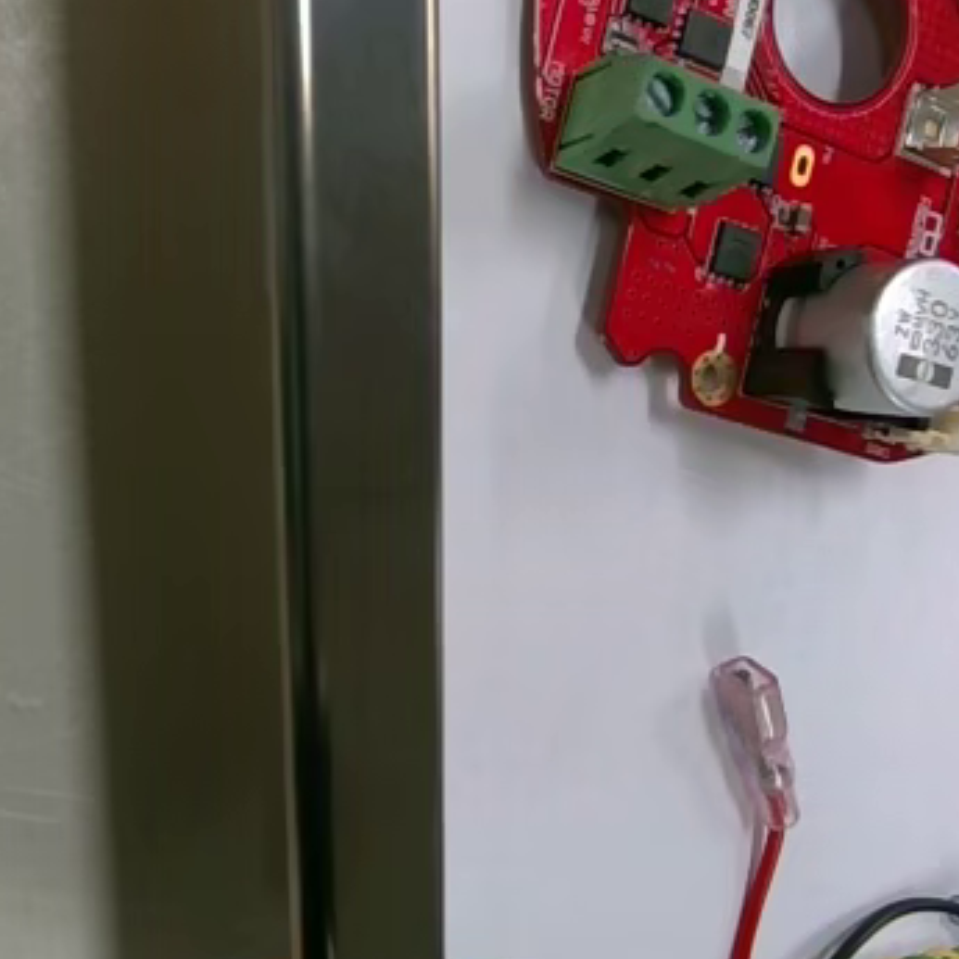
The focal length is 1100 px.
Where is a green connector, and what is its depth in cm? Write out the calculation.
Position in the image: (654, 129)
Endpoints: (571, 104), (771, 171)
Size in the image = sqrt((771 - 571)**2 + (171 - 104)**2) = 211 px
Real size ~ 2.0 cm
Depth = focal length * real size / size in the image = 1100 * 2.0 / 211 = 10.4 cm
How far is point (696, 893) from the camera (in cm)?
14.1
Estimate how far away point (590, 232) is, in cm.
11.9
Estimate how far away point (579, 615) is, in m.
0.12
